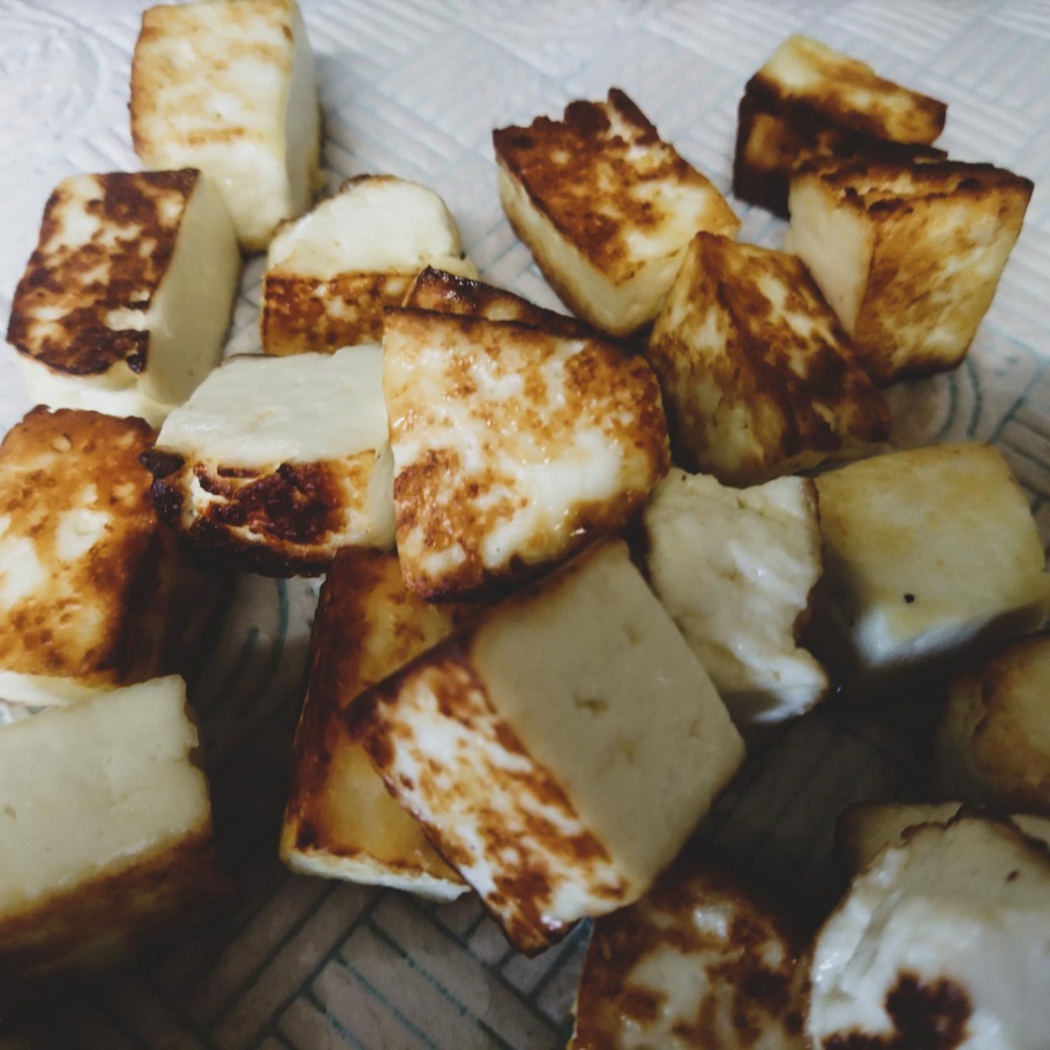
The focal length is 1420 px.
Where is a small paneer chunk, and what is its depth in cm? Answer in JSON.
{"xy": [554, 746], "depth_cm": 10.9}
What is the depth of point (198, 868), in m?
0.12
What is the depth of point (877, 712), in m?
0.14
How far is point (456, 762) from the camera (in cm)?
11.3
